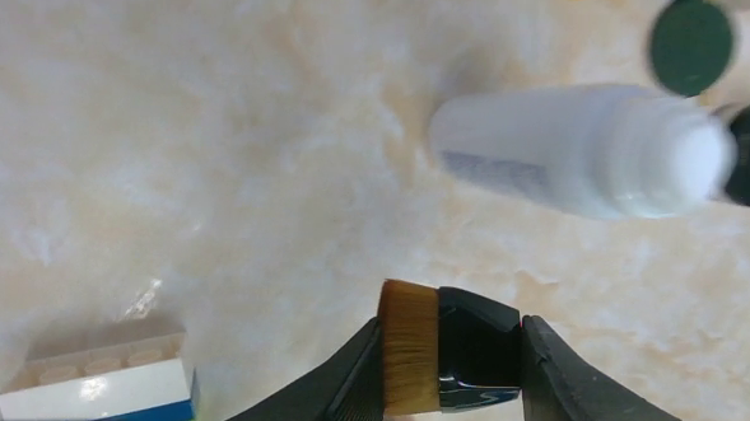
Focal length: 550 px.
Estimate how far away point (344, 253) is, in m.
0.271
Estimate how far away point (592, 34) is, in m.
0.292
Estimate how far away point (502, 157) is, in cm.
19.8
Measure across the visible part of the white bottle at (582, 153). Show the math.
True span ≈ 4.0 cm
Opposite edges: (582, 85), (582, 215)
Span in the image = 215 - 85 = 130 px
